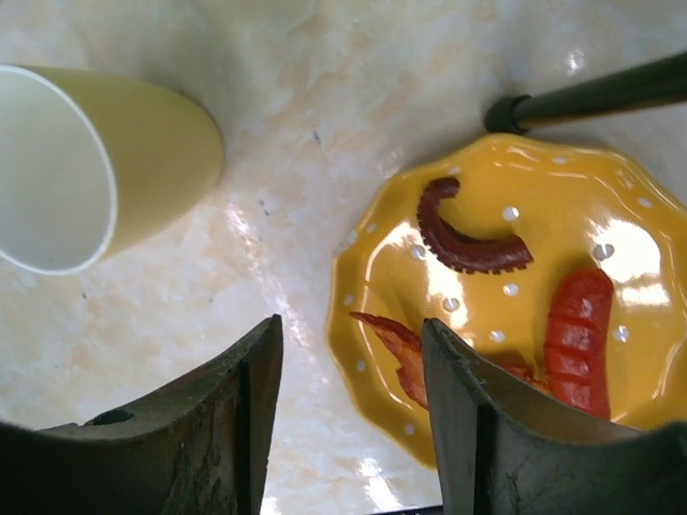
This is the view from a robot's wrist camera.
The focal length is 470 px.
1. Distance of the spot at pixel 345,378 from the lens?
Estimated at 263 mm.
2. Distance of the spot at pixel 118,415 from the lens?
Estimated at 74 mm.
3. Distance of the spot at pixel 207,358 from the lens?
Estimated at 321 mm.
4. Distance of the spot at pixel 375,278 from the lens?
Estimated at 254 mm.
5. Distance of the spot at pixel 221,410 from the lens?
Estimated at 82 mm.
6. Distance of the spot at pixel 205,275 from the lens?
Estimated at 300 mm.
